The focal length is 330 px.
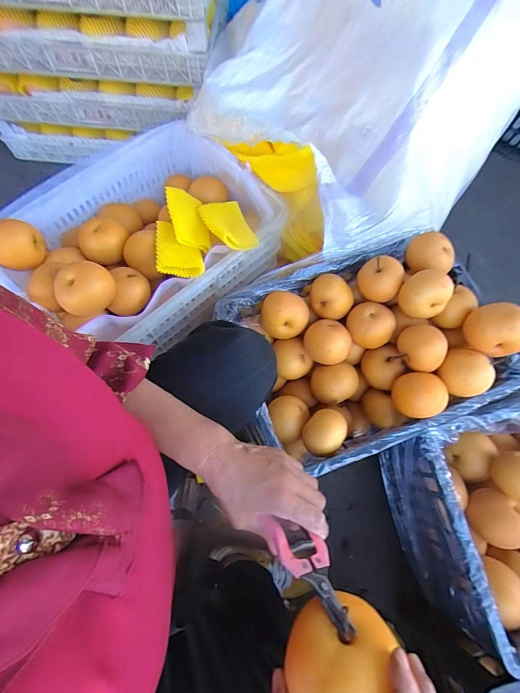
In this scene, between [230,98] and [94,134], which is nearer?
[230,98]

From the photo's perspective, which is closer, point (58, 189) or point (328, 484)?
point (58, 189)

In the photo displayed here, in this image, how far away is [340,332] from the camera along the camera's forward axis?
23.81 inches

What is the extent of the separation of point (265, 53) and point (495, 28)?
0.44m

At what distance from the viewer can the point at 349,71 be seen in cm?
62.6

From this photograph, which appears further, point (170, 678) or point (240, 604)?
point (240, 604)

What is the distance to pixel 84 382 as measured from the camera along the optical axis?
0.861ft

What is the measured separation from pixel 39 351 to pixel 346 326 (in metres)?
0.50

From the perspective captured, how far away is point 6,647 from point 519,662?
0.64 m

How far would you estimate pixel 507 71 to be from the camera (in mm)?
680

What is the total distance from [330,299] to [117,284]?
0.39 meters

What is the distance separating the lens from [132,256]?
2.034ft

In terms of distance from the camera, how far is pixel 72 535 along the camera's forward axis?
0.21m

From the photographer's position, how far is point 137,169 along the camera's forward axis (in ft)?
2.28

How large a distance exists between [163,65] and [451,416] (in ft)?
2.92

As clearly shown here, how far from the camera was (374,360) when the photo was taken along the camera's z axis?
631 mm

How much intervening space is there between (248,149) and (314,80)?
0.22 metres

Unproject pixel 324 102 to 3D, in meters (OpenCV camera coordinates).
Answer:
(0.126, -0.475, 0.641)

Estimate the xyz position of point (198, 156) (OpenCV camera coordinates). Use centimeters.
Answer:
(-13.4, -41.4, 71.7)

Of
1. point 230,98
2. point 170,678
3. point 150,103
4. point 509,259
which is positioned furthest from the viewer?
point 509,259

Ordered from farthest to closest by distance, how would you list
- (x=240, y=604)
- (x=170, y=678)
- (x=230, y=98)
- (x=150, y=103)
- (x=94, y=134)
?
(x=94, y=134)
(x=150, y=103)
(x=230, y=98)
(x=240, y=604)
(x=170, y=678)

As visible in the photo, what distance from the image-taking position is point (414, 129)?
594 mm

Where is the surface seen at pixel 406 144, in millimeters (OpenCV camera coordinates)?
(263, -364, 592)
